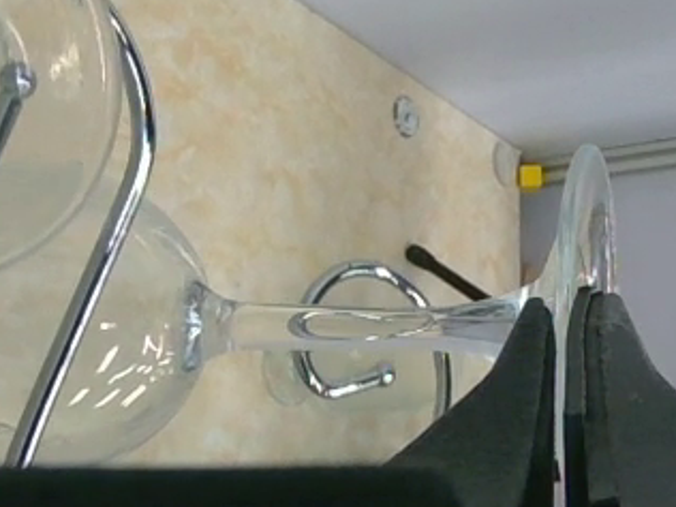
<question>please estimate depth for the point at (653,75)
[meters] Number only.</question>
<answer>0.879</answer>
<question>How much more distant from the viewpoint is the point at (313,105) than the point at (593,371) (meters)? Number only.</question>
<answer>0.681</answer>
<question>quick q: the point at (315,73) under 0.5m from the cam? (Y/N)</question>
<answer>N</answer>
